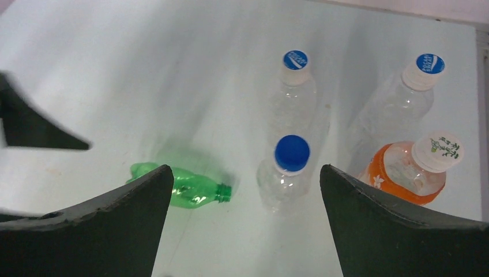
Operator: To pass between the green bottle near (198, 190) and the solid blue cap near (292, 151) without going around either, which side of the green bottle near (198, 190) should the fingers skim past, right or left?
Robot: right
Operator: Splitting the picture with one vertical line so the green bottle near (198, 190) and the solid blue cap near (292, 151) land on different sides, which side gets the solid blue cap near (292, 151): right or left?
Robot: right
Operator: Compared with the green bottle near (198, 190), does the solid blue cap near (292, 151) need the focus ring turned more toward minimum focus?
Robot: yes
